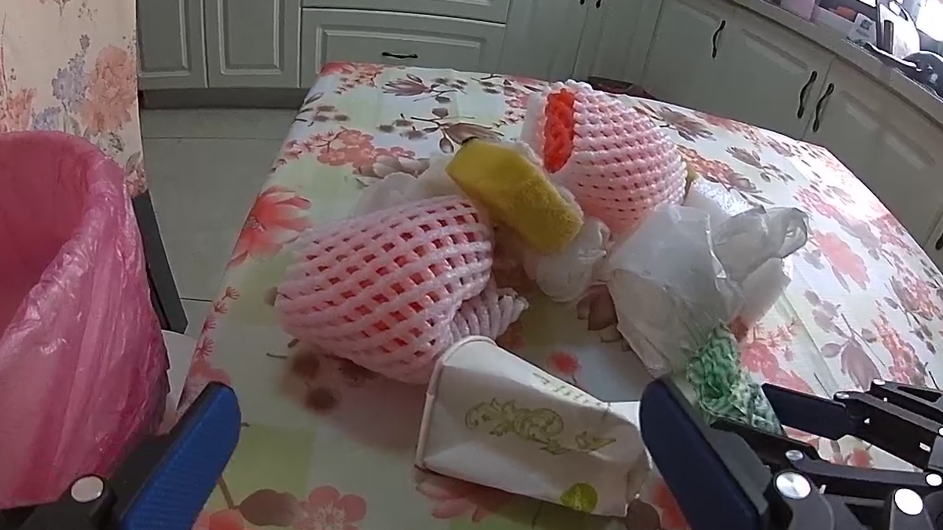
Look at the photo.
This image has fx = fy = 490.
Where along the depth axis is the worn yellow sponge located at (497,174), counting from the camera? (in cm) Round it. 21 cm.
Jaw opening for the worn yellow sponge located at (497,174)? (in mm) 30 mm.
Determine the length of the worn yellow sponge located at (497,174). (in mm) 68 mm.
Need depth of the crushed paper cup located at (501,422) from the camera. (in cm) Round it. 18 cm.
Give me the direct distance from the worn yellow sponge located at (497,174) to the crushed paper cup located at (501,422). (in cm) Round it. 10 cm.
